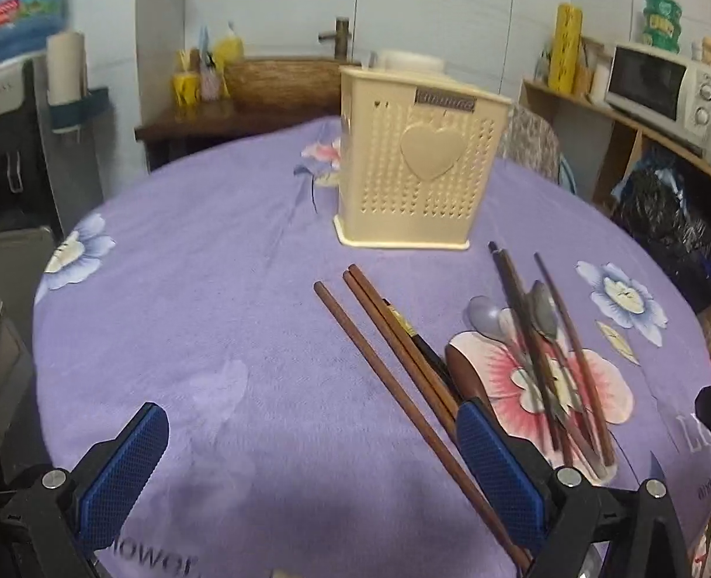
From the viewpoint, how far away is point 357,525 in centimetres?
14.1

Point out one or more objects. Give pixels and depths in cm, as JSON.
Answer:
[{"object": "cream perforated utensil holder", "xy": [416, 166], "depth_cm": 28.3}, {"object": "purple tablecloth", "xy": [224, 352], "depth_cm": 21.1}]

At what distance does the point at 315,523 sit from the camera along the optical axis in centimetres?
13.9

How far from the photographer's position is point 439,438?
181mm

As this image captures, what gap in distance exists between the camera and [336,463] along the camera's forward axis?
165 mm

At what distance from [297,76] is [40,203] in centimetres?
68.4

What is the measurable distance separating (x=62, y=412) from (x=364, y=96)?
296 millimetres

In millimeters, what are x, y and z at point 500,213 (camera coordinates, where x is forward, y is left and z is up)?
(437, -192, 99)

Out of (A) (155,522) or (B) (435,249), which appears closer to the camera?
(A) (155,522)

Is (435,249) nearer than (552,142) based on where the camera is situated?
Yes

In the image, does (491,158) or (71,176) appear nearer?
(491,158)

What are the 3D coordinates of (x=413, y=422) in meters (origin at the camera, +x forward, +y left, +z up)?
(0.191, -0.034, -0.075)

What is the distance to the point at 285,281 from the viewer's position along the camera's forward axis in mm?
273

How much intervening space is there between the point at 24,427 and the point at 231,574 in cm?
114.7

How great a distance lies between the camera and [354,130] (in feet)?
0.849

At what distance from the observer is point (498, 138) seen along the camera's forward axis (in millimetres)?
276

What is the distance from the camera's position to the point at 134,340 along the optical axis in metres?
0.205

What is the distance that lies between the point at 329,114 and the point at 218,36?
60.3cm
